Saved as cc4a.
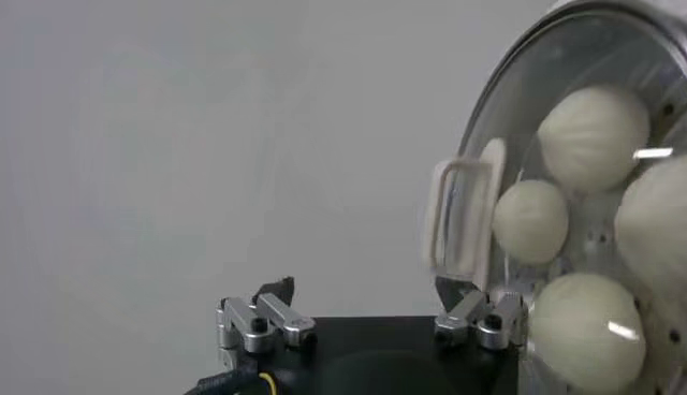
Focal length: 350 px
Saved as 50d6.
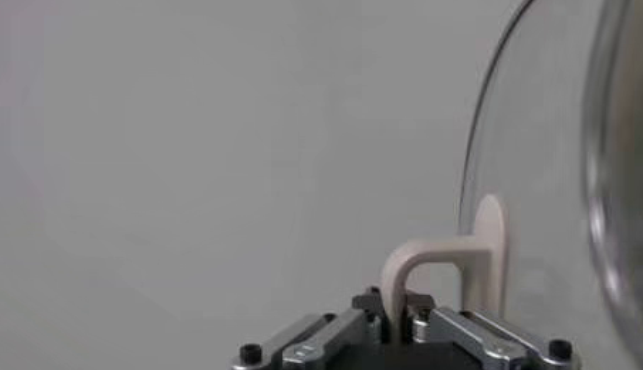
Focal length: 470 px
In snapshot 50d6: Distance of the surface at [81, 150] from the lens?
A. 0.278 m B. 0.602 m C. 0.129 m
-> B.
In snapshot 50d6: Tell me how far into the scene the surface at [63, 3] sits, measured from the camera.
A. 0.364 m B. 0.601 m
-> B.
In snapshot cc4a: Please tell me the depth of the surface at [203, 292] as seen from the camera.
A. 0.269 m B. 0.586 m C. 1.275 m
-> B.
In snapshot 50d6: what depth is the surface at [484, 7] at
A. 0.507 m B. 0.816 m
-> A.
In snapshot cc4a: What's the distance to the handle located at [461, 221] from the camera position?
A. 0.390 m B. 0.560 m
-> A.
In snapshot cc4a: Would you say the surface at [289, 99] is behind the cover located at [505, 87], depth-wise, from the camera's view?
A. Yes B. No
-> A.
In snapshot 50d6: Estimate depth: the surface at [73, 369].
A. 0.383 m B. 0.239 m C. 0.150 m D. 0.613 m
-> D.
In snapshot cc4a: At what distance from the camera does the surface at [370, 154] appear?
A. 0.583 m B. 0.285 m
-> A.
